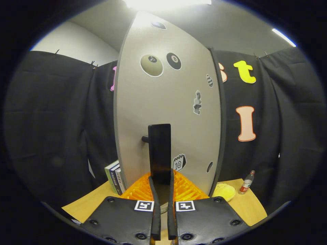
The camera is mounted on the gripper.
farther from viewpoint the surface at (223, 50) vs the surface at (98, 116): The surface at (98, 116)
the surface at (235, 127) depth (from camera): 379 mm
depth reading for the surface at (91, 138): 506 mm
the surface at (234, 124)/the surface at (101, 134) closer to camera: The surface at (234, 124)
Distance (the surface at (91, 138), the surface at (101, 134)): 72 mm
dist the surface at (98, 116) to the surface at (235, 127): 636 mm
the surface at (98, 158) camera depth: 497 mm
